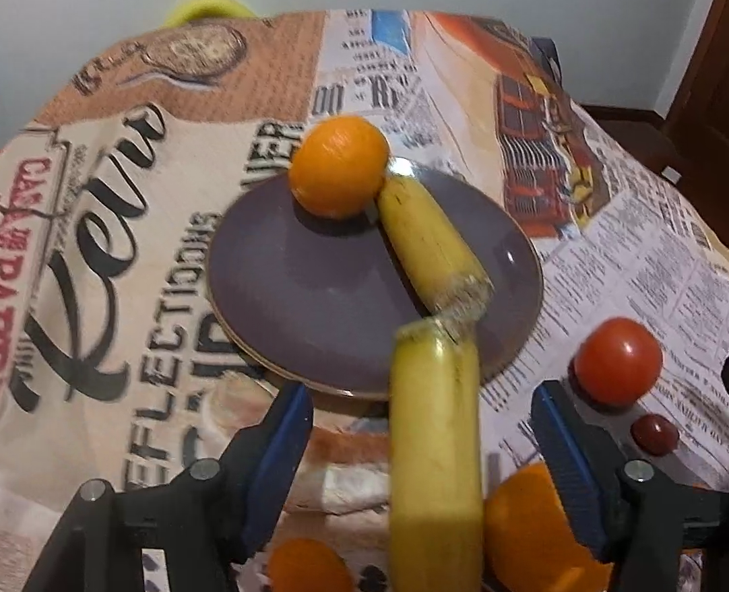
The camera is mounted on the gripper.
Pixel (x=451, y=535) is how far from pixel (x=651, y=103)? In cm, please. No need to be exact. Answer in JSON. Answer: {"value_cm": 239}
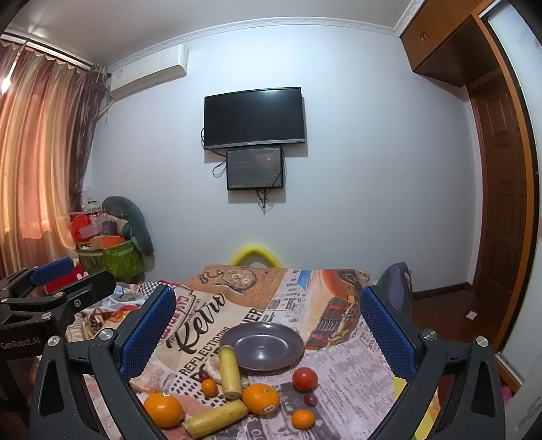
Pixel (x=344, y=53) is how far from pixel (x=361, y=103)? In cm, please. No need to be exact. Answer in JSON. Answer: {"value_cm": 51}
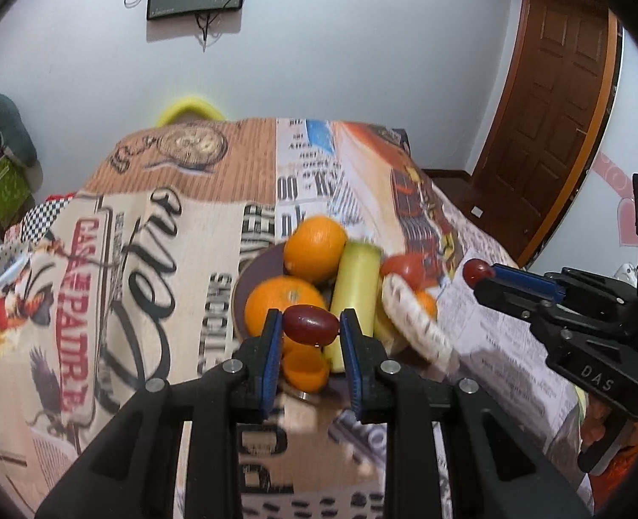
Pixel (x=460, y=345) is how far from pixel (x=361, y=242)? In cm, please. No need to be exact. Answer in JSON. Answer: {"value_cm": 16}
